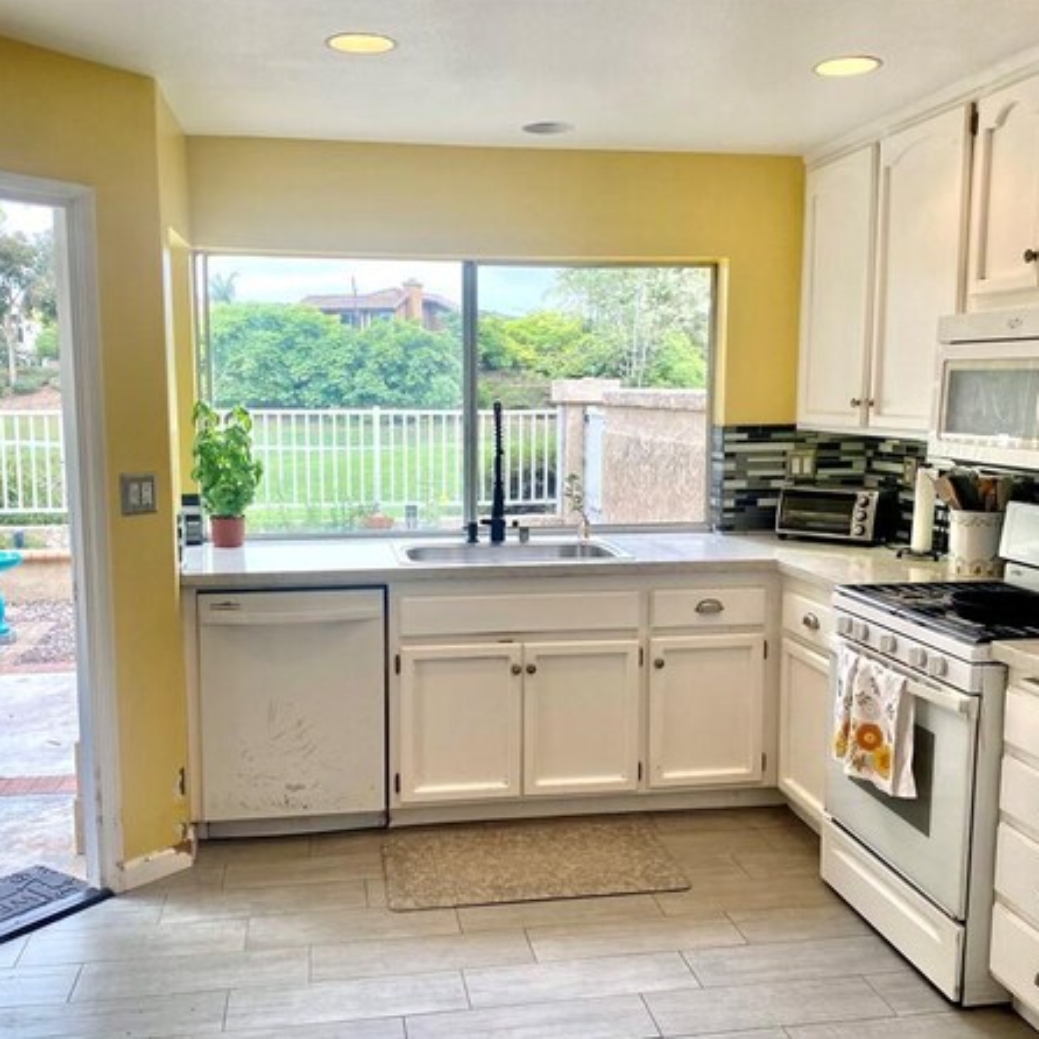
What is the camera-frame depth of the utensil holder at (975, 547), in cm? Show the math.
Edges: (974, 510), (974, 577)
Actual span across the line of sight ~ 20.1 cm
Apparent span = 577 - 510 = 67 px
Focal length ~ 1050 px
Distance from the camera = focal length * actual span / apparent span = 1050 * 20.1 / 67 = 315.0 cm
